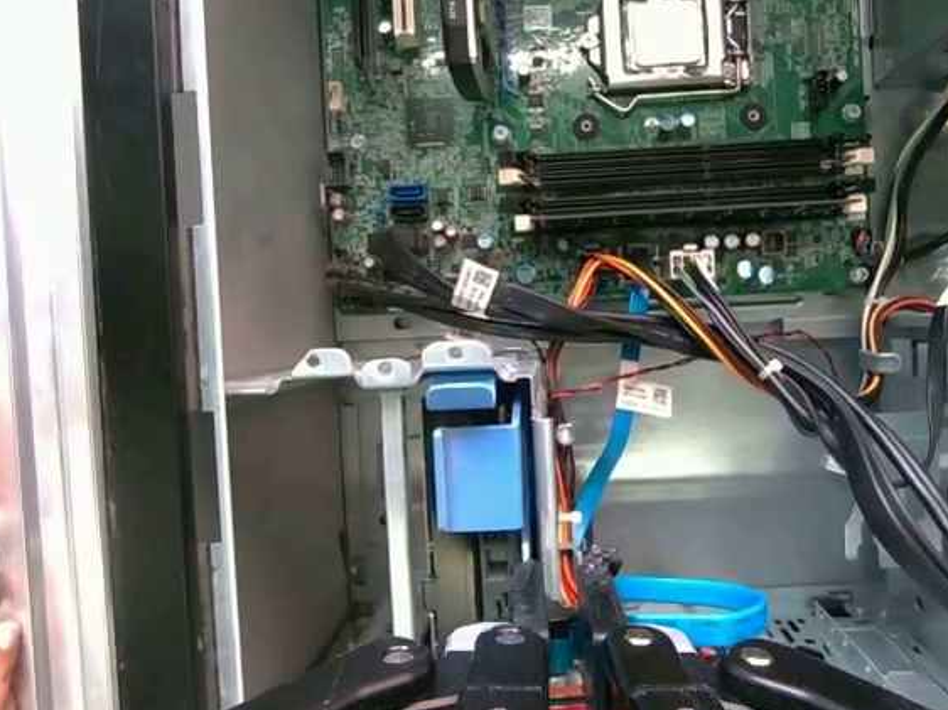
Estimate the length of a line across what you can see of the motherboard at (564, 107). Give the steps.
True size ~ 24.3 cm
Edges: (326, 107), (866, 107)
Size in the image = 866 - 326 = 540 px
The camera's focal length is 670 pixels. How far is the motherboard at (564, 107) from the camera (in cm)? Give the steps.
Depth = focal length * true size / size in the image = 670 * 24.3 / 540 = 30.1 cm
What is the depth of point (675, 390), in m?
0.322
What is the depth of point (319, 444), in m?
0.293
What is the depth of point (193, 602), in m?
0.156
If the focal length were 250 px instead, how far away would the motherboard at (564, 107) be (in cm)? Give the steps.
Depth = focal length * true size / size in the image = 250 * 24.3 / 540 = 11.2 cm
